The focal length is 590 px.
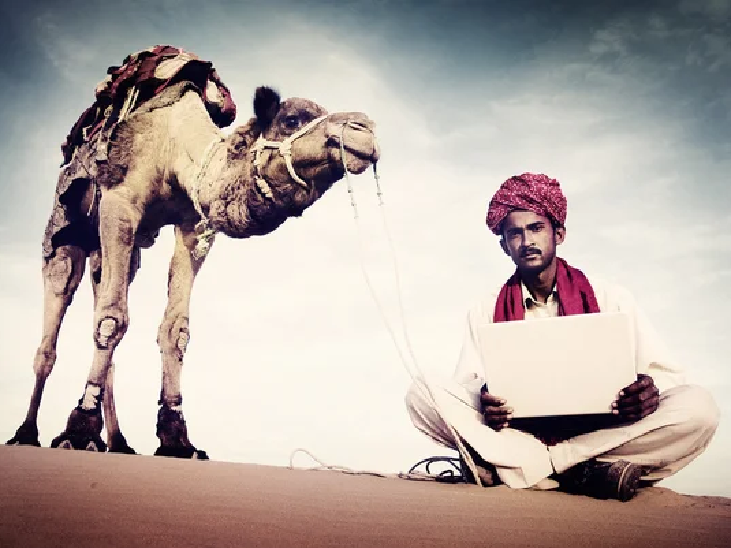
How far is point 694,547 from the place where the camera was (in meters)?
1.74

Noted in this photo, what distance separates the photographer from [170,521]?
173 centimetres

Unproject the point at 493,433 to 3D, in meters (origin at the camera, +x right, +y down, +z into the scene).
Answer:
(0.64, 0.80, 2.92)

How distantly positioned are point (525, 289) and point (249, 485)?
1988 mm

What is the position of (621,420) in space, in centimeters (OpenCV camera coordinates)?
(117, 67, 268)

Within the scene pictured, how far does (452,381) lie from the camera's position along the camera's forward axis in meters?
3.24

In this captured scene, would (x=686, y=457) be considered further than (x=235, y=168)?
No

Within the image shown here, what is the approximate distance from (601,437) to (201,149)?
3.91m

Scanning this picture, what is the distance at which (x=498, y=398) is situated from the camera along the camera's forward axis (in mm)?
2749

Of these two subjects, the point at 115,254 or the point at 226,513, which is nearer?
the point at 226,513

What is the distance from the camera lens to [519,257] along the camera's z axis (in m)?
3.48

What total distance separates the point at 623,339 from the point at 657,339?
0.71 meters

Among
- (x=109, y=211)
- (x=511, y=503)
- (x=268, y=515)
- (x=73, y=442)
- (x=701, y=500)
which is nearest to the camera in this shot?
(x=268, y=515)

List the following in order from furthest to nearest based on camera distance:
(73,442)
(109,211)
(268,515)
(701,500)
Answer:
(109,211), (73,442), (701,500), (268,515)

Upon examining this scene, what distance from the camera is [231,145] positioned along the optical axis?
476 centimetres

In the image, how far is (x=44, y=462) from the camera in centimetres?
291

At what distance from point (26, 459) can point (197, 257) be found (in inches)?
97.6

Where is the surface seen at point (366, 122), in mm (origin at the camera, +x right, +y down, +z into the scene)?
(9, -1046, 4043)

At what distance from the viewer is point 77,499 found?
1940 mm

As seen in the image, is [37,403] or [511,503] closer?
[511,503]

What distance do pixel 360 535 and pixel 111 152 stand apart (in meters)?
4.65

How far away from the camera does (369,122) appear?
13.3ft

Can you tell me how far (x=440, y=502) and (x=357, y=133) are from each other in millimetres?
2507
